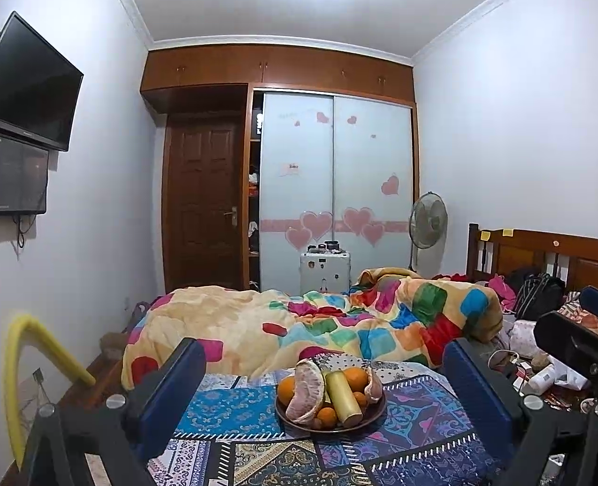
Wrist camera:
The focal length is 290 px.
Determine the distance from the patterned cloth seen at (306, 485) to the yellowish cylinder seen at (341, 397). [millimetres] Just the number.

159

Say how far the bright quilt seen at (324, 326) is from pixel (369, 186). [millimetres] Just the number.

1725

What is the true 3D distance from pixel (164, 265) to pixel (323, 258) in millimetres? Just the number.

1748

